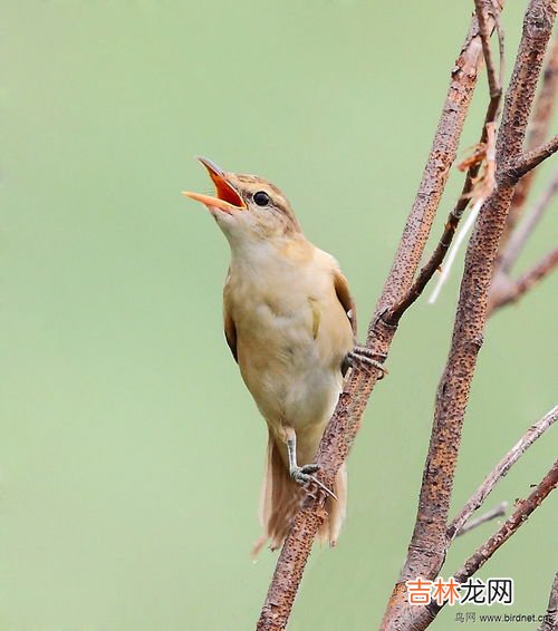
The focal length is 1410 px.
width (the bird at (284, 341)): 0.048 m.
